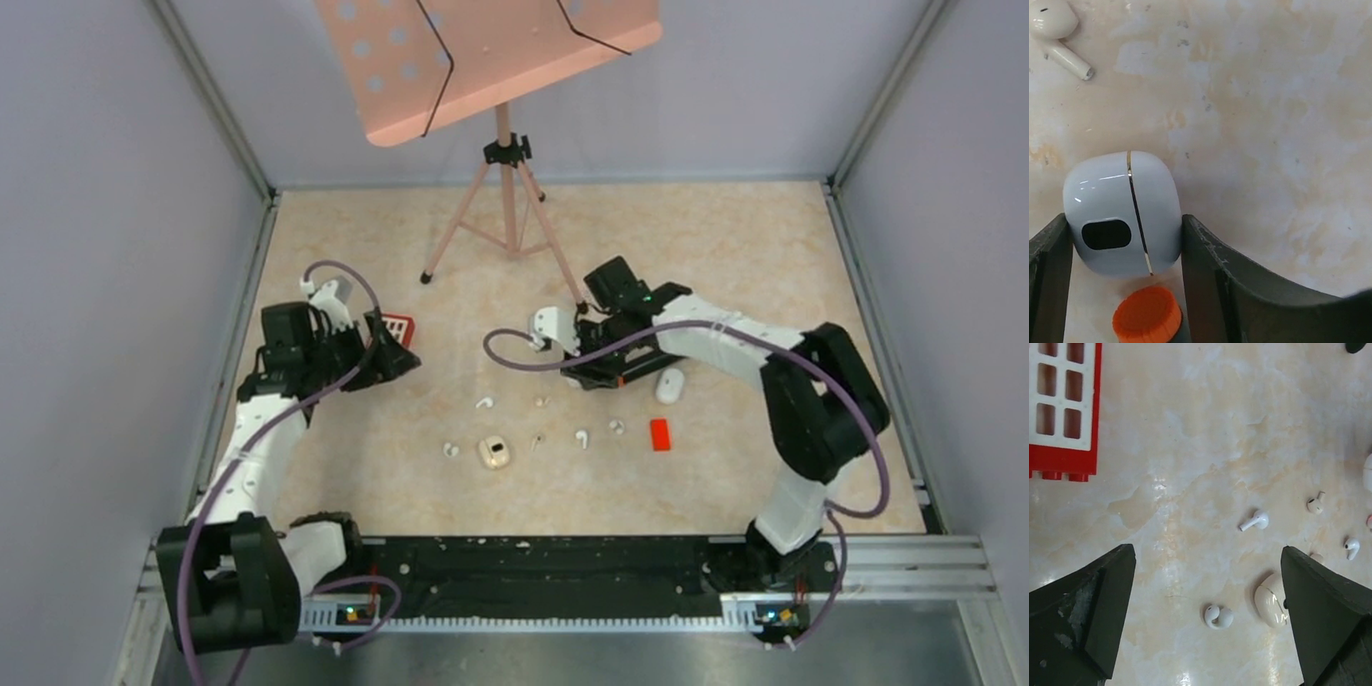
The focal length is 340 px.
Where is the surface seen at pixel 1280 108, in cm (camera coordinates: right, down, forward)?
(3.3, -2.7, 15.4)

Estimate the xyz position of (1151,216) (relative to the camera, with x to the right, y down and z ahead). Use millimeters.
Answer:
(-18, 16, 122)

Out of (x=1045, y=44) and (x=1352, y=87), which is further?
(x=1352, y=87)

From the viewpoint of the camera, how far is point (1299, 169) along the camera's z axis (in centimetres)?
16.7

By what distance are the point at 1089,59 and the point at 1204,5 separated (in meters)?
0.05

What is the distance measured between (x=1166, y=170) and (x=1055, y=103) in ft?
0.18

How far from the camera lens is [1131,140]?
0.471ft

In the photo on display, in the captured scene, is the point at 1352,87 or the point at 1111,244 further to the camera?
the point at 1352,87

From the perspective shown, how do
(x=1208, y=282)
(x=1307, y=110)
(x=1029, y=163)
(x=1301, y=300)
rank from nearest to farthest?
(x=1301, y=300)
(x=1208, y=282)
(x=1029, y=163)
(x=1307, y=110)

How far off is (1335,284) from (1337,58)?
0.385 feet

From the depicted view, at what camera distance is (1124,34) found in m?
0.13

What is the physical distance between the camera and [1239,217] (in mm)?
168

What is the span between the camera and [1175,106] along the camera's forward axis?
0.14 metres

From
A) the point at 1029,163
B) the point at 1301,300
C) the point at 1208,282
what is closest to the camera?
the point at 1301,300

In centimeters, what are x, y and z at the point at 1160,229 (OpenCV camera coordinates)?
(-1.5, 2.1, 12.4)

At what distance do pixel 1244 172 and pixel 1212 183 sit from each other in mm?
15

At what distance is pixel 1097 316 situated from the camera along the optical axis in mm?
171

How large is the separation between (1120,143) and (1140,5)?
0.180ft

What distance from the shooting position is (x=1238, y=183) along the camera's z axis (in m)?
0.16

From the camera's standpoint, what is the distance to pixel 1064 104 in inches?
5.20

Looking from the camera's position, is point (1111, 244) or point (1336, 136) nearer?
point (1111, 244)

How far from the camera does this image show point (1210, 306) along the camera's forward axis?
0.293 feet

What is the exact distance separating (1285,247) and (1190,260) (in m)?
0.08
